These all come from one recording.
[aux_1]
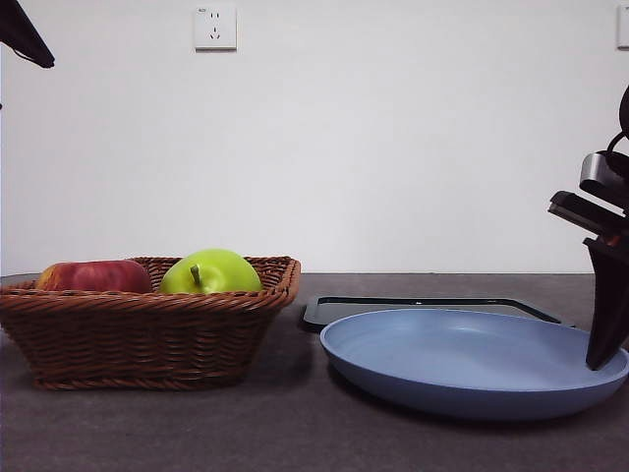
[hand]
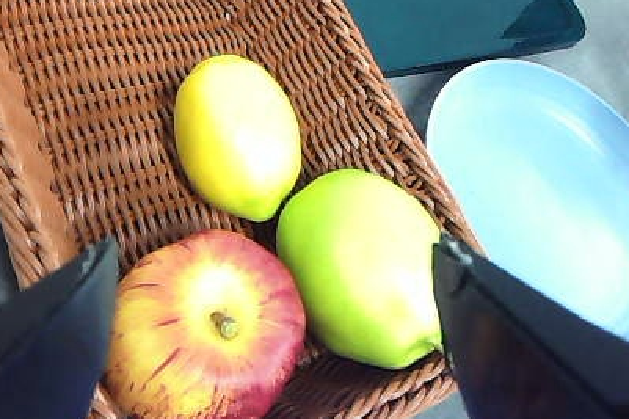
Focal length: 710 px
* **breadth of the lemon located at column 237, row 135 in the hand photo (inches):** 2.3
